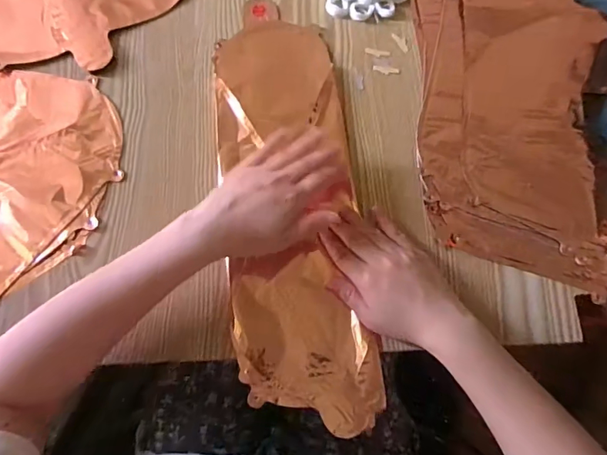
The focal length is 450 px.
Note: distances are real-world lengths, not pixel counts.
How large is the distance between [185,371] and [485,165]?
395mm

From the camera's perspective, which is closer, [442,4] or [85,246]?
[85,246]

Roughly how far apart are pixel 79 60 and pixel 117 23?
0.204 ft

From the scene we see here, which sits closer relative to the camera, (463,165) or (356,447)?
(463,165)

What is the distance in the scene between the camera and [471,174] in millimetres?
443

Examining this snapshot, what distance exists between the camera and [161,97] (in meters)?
0.476

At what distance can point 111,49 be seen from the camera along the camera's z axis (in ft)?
1.601

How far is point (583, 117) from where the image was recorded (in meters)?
0.473

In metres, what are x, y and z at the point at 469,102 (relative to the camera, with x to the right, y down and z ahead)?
(0.172, -0.130, 0.465)

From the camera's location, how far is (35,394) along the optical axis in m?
0.335

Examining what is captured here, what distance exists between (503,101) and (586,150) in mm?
99

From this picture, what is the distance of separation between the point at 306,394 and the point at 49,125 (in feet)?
1.243

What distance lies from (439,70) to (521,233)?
191 millimetres

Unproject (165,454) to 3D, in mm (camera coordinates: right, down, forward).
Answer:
(-162, 267, 522)

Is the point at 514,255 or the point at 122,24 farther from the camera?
the point at 122,24

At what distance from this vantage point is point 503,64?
1.538ft

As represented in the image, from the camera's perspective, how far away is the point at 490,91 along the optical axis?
1.523ft

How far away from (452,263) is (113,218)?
337mm

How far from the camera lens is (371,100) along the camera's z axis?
1.555ft

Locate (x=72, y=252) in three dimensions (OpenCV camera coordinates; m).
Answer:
(-0.226, 0.024, 0.433)

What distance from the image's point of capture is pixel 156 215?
1.473 feet
